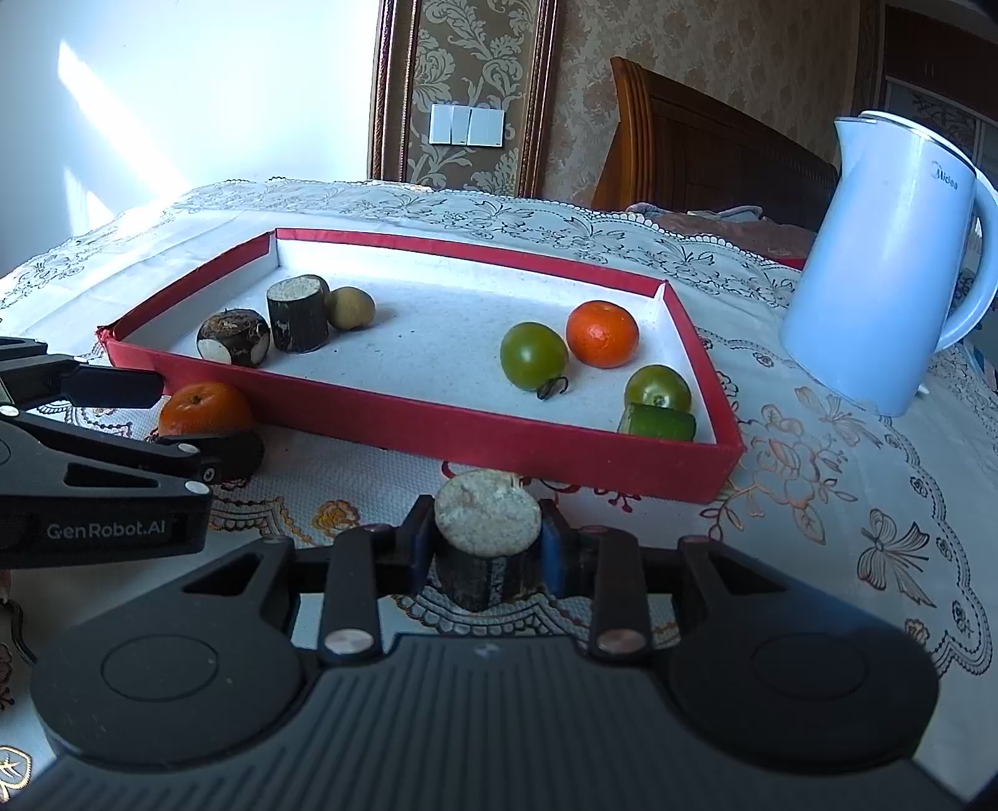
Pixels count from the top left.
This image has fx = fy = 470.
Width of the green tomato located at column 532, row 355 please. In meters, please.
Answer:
About 0.033 meters
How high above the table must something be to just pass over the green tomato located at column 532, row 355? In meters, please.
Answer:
About 0.034 meters
